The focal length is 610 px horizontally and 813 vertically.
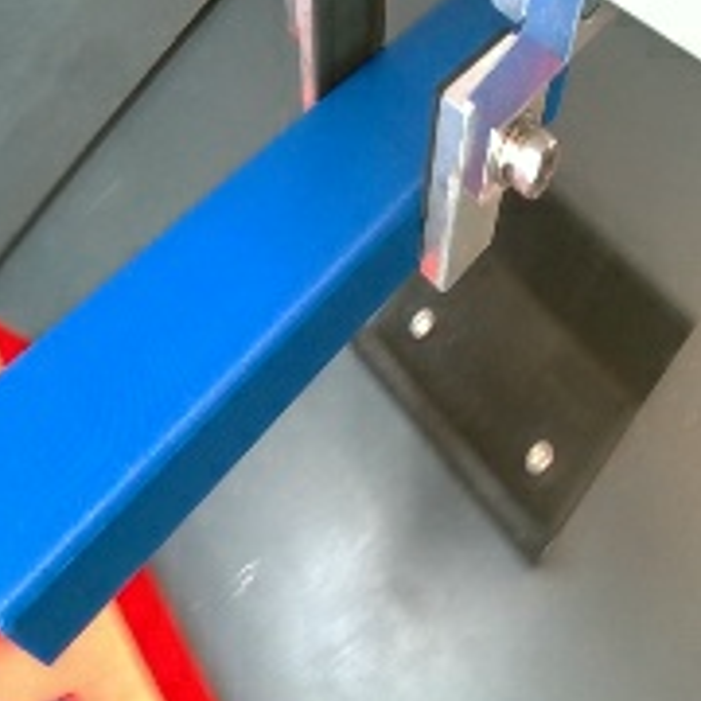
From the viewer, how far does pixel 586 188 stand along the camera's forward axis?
0.32 meters

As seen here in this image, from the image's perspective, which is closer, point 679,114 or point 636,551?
point 636,551

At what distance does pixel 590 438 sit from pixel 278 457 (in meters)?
0.16

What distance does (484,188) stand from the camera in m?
0.12

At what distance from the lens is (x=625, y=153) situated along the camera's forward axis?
0.32 meters

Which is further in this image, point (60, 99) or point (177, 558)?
point (60, 99)

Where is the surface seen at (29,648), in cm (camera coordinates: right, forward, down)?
(-5.4, 10.3, 3.7)

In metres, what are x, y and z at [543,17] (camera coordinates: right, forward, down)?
(0.036, 0.111, -0.047)

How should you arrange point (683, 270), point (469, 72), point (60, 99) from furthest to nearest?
point (60, 99) > point (683, 270) > point (469, 72)

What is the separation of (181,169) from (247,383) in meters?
0.29

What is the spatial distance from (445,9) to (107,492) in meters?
0.13

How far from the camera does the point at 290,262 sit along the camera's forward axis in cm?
12.6

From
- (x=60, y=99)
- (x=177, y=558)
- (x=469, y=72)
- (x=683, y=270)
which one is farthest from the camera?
(x=60, y=99)

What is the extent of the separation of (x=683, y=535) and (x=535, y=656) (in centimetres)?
7.8

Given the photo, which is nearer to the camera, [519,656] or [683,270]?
[519,656]

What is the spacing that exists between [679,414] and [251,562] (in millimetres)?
217

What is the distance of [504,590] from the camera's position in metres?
0.29

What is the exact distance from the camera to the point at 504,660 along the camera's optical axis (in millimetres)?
282

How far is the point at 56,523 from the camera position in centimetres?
10.1

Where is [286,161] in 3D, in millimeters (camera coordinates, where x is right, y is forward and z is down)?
(-15, 139, -33)

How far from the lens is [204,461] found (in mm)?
117

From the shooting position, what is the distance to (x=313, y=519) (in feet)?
1.04

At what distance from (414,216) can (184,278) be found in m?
0.05
